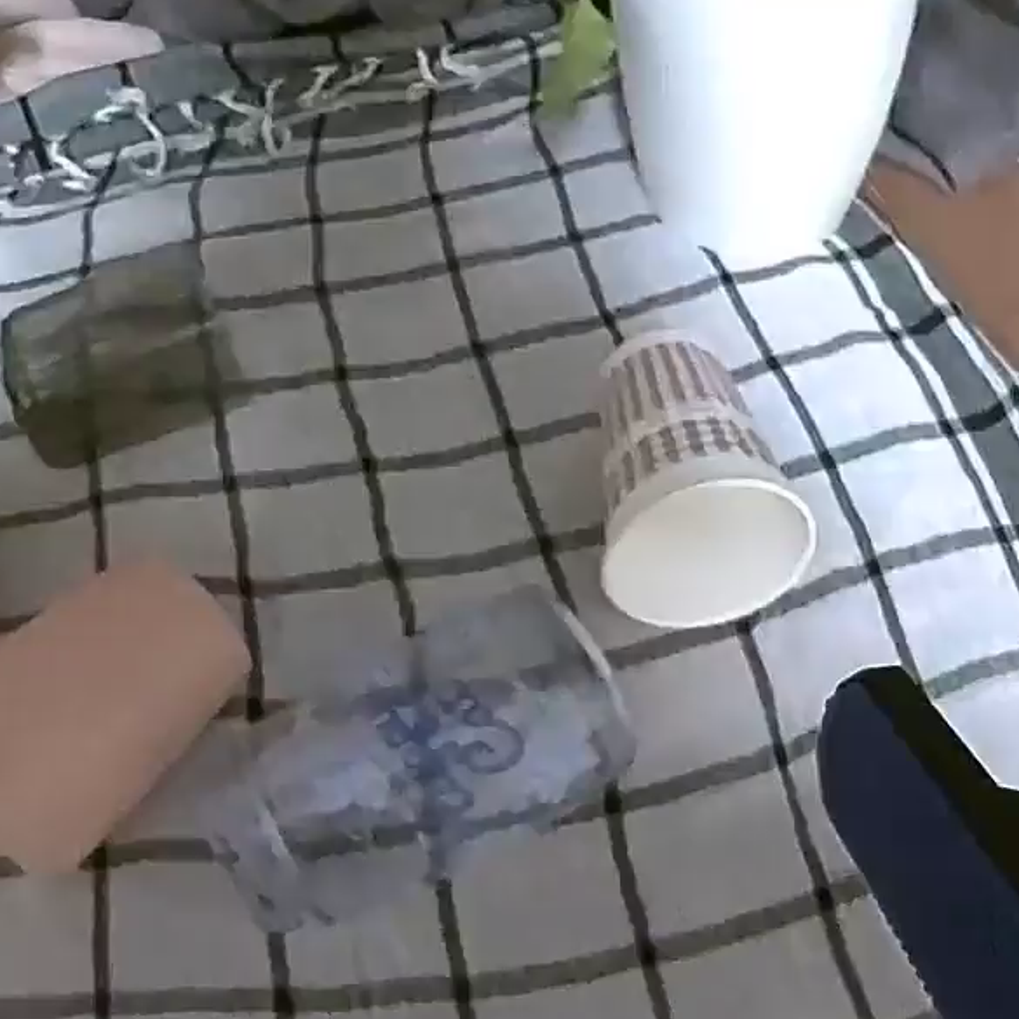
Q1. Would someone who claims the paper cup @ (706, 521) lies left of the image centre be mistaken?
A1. yes

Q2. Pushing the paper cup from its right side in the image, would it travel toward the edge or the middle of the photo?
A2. the middle

